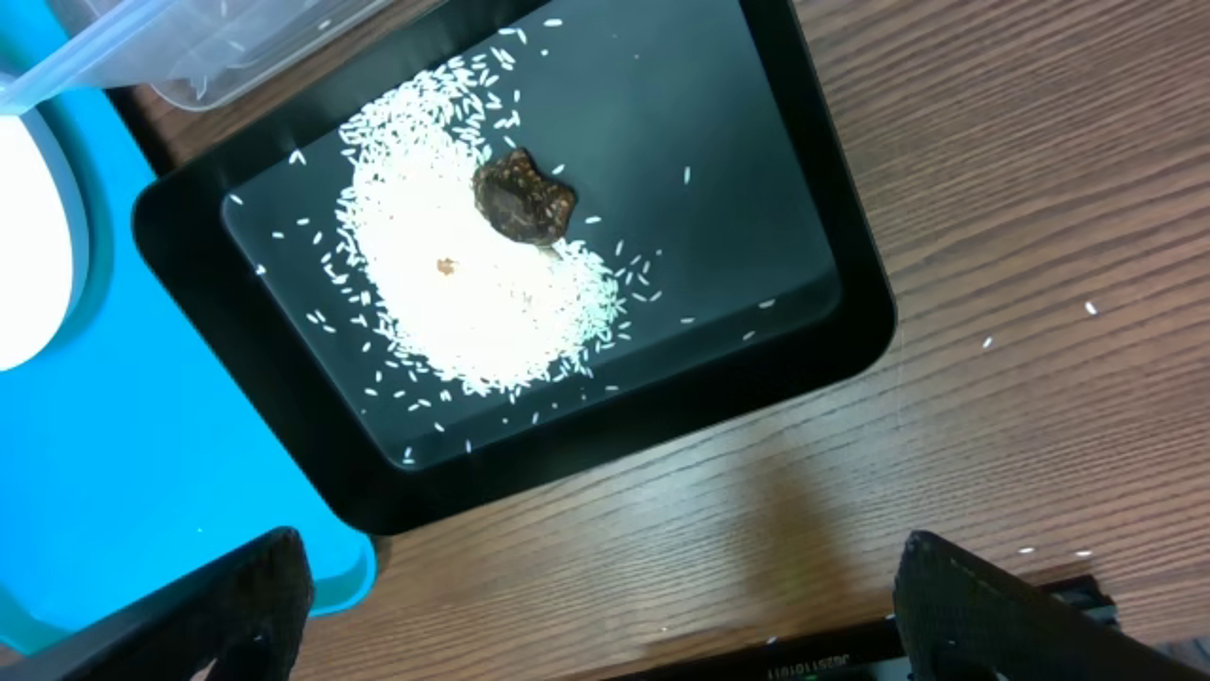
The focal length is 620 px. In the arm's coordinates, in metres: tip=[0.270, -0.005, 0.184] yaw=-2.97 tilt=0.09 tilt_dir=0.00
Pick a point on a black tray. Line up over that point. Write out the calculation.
Black tray: pixel (766, 220)
Spot straight below the gripper: (643, 243)
Offset right in the picture ≈ 0.052 m
Offset up in the picture ≈ 0.011 m
Picture right, in the arm's axes = (cos(yaw), sin(yaw)) = (cos(-2.97), sin(-2.97)) = (-0.985, -0.171)
Picture up, in the arm's axes = (-sin(yaw), cos(yaw)) = (0.171, -0.985)
Move = offset right × picture right + offset up × picture up = 0.052 × (-0.985, -0.171) + 0.011 × (0.171, -0.985) = (-0.049, -0.020) m
Goal = tip + move = (0.270, -0.005) + (-0.049, -0.020) = (0.221, -0.025) m
Length of the move = √((-0.049)² + (-0.020)²) = 0.053 m
Lined up before the move (within 0.02 m)? 0.053 ≥ 0.02, so no
